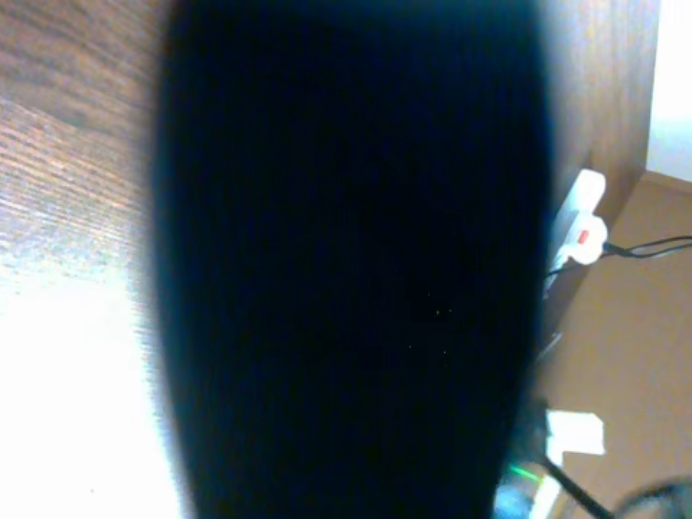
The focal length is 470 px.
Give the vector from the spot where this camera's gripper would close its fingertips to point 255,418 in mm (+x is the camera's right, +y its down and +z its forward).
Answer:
(-45, 42, 129)

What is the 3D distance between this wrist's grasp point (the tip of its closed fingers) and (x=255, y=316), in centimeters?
12.1

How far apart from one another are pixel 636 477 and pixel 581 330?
10.17 inches

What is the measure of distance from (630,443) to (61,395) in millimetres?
884

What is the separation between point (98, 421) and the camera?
0.200 metres

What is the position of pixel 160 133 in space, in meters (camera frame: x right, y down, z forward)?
(-0.065, -0.045, 0.167)

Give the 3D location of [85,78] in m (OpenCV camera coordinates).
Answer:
(-0.079, -0.055, 0.143)

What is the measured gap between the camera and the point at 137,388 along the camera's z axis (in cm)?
20.8

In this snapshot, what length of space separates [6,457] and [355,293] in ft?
0.498

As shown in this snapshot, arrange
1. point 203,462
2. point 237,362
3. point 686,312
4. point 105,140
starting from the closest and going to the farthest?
point 105,140
point 237,362
point 203,462
point 686,312

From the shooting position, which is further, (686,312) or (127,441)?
(686,312)

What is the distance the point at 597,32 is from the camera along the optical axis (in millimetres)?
421

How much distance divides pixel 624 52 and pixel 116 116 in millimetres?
544

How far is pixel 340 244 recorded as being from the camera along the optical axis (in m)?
0.219

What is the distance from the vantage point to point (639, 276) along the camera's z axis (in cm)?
85.6

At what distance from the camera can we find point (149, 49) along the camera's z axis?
0.153 metres

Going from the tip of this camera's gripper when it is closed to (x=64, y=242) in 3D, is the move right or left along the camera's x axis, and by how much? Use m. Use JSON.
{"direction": "left", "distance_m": 0.097}

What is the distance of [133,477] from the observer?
8.99 inches

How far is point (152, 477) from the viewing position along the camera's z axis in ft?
0.783

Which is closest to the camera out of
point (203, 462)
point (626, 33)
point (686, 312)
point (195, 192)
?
point (195, 192)

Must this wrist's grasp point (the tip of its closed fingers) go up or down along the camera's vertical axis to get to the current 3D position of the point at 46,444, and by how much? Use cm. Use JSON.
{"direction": "down", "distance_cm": 3.9}

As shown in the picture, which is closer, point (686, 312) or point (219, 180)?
point (219, 180)

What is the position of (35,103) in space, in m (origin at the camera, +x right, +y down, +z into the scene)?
(-0.090, -0.045, 0.137)

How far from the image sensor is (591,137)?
0.541 metres

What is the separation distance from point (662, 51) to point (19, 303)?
727mm

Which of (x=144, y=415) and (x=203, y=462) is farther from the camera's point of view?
(x=203, y=462)
